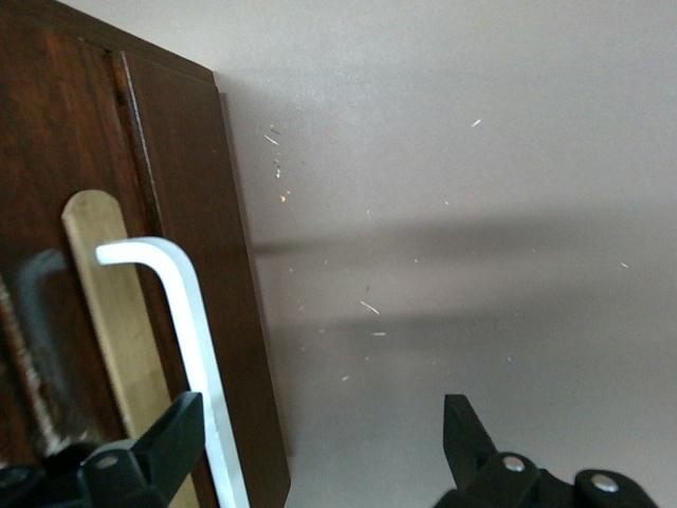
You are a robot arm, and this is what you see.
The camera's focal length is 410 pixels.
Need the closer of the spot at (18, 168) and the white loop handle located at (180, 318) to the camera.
The spot at (18, 168).
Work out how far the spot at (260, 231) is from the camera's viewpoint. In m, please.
0.308 meters.
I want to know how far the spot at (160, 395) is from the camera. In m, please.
0.182 meters.
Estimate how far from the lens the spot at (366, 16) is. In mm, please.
260 millimeters.
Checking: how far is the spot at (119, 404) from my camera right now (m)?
0.161 meters.
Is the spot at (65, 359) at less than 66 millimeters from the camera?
No.
